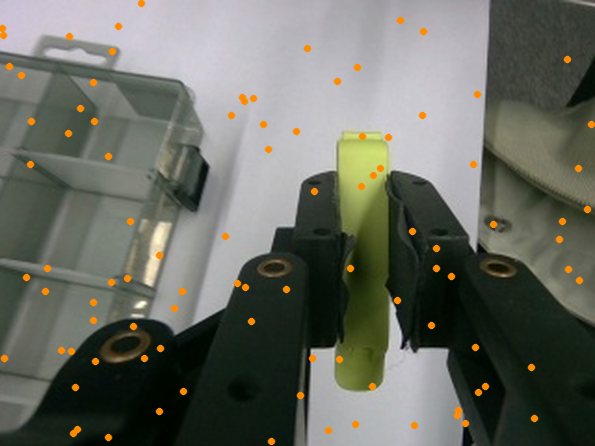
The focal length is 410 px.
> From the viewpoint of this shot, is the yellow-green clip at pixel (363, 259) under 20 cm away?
yep
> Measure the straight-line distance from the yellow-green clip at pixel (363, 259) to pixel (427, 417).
12.8 cm
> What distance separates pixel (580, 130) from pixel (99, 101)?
32.0 cm
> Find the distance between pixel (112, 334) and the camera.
6.6 cm
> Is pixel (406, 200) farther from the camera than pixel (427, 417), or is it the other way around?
pixel (427, 417)
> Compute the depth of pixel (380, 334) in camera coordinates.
10.5 cm
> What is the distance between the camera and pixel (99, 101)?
22.8 cm
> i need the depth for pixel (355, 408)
18.8 cm
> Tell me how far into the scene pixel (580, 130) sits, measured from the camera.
27.8 cm
